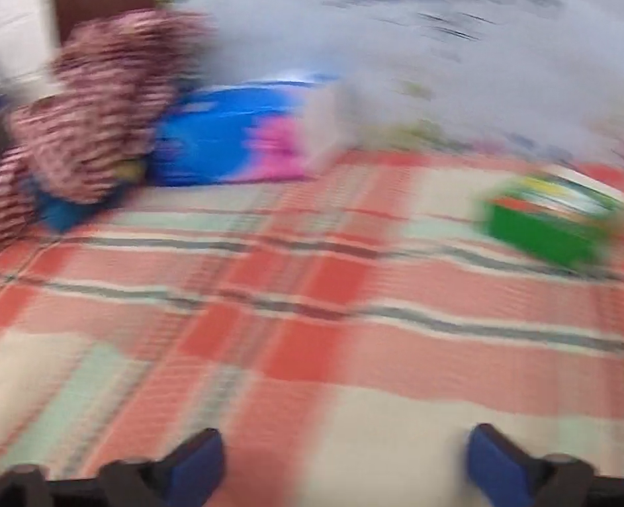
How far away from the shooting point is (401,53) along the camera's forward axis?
1.187 ft

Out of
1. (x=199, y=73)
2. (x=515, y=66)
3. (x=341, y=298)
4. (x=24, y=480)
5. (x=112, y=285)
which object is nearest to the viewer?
(x=24, y=480)

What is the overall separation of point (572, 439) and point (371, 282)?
116 mm

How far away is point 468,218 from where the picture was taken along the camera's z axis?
26.7 centimetres

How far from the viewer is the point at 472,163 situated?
0.34 m

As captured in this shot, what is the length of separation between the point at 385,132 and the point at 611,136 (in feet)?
0.61

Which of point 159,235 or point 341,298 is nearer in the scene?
point 341,298

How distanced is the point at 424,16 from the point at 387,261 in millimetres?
218

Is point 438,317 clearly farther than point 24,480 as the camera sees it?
Yes

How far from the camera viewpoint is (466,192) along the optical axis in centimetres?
29.5

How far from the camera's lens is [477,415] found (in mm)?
154

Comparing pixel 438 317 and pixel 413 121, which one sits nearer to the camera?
pixel 438 317

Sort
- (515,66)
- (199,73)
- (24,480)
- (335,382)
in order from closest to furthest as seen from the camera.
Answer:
(24,480), (335,382), (515,66), (199,73)

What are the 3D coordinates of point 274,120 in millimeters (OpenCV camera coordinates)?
(-25, -89, 323)

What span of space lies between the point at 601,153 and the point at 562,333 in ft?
0.78

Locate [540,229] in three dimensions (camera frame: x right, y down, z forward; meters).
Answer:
(0.110, -0.014, 0.221)

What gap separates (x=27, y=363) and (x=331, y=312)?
0.15 meters

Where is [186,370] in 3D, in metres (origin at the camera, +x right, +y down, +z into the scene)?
(-0.051, 0.046, 0.192)

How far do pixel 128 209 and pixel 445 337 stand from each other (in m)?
0.25

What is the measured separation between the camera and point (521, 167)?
1.085 feet

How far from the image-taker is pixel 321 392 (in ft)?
0.57

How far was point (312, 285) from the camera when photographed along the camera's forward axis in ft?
0.76

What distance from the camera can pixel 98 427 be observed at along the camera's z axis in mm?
170
